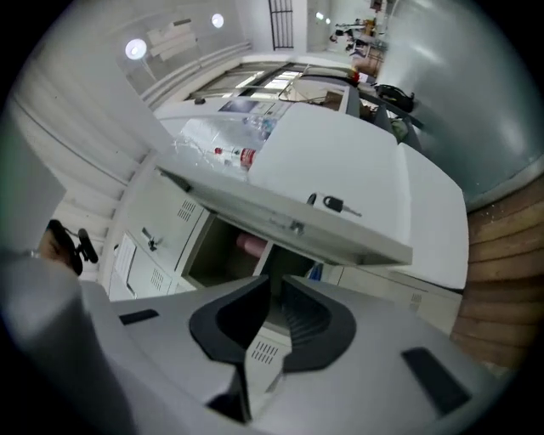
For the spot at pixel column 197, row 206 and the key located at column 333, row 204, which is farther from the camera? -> The spot at pixel column 197, row 206.
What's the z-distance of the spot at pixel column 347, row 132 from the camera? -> Approximately 0.391 metres.
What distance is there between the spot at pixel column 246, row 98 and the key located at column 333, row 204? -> Approximately 1.898 metres.
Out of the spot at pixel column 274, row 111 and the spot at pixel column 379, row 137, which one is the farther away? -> The spot at pixel column 274, row 111.
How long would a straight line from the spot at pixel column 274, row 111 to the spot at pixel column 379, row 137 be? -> Approximately 1.239 metres.
